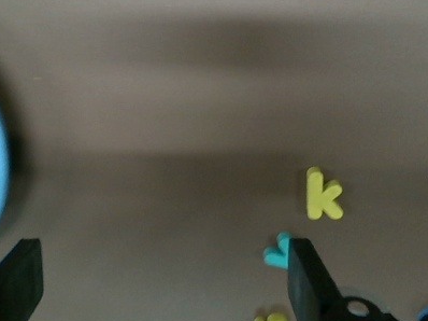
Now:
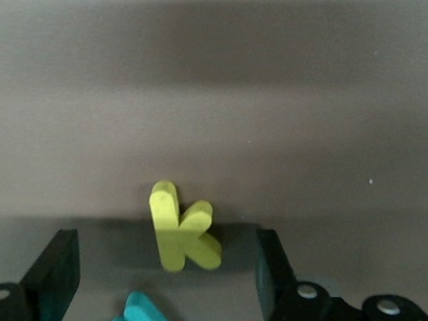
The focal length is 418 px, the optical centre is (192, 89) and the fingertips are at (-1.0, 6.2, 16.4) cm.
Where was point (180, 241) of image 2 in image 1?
[321, 201]
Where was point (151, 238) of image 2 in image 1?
[302, 197]
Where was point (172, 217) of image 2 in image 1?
[320, 187]
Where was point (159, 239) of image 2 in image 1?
[309, 199]
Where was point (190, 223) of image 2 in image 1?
[329, 191]
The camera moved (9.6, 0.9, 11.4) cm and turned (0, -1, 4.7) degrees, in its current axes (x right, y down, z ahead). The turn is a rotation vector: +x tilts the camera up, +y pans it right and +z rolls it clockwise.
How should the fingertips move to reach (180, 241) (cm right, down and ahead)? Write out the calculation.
Same point in image 1: (321, 201)
Lens distortion: small
With the camera's turn undone = (321, 201) rotated by (0, 1, -4.7) degrees = (338, 190)
Shift in x = 338 - 180 = 158 px
Pixels from centre = 338 - 192 = 146 px
Depth = (focal length * move right - pixels from centre * move ahead) / shift = (418 * 9.6 - 146 * 11.4) / 158 = (4012.8 - 1664.4) / 158 = 2348.4 / 158 = 14.9 cm
Right of the camera = (x - centre x) * depth / focal length = (180 - 192) * 14.9 / 418 = -0.4 cm
Down from the camera = (y - centre y) * depth / focal length = (241 - 89) * 14.9 / 418 = 5.4 cm
From the fingertips = (right, down, depth) - fingertips = (-0.4, 5.4, 14.9) - (-1.0, 6.2, 16.4) = (0.6, -0.8, -1.5) cm
Between the fingers? yes
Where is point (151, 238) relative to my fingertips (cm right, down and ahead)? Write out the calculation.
Same point in image 1: (302, 197)
Lens distortion: small
With the camera's turn undone = (302, 197) rotated by (0, 1, -4.7) degrees = (318, 188)
Shift in x = 318 - 151 = 167 px
Pixels from centre = 318 - 192 = 126 px
Depth = (focal length * move right - pixels from centre * move ahead) / shift = (418 * 9.6 - 126 * 11.4) / 167 = (4012.8 - 1436.4) / 167 = 2576.4 / 167 = 15.4 cm
Right of the camera = (x - centre x) * depth / focal length = (151 - 192) * 15.4 / 418 = -1.5 cm
Down from the camera = (y - centre y) * depth / focal length = (238 - 89) * 15.4 / 418 = 5.5 cm
From the fingertips = (right, down, depth) - fingertips = (-1.5, 5.5, 15.4) - (-1.0, 6.2, 16.4) = (-0.5, -0.7, -1.0) cm
Between the fingers? yes
